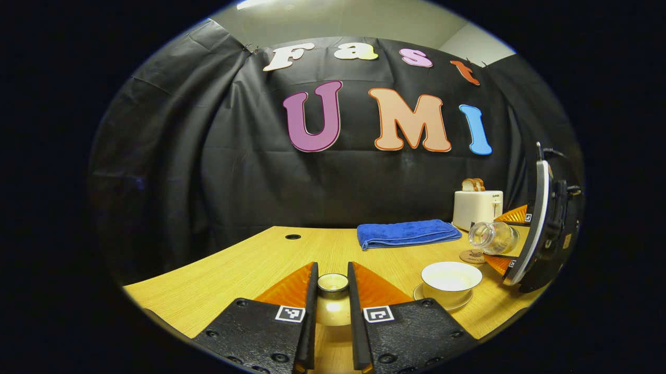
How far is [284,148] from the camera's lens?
679 millimetres

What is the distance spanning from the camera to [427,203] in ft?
1.988

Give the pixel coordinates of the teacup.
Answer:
[451,280]

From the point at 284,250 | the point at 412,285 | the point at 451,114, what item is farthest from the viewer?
the point at 451,114

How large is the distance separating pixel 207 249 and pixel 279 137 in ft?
2.091

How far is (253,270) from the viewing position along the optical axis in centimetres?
27.4

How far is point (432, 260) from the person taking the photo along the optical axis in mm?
298

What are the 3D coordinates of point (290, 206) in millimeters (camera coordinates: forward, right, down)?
(680, -177, 94)

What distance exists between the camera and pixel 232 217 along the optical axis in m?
0.618

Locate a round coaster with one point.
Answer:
(472, 256)

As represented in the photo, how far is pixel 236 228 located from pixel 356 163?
1.961ft

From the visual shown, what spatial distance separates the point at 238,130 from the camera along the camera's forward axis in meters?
0.626

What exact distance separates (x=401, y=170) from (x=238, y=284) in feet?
2.135

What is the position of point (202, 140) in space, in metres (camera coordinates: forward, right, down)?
(0.506, -0.529, -0.220)

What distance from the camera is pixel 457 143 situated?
22.66 inches

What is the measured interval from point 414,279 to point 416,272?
3.3cm

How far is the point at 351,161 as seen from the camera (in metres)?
0.643

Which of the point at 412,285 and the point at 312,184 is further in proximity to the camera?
the point at 312,184

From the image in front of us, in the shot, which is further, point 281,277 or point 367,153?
point 367,153
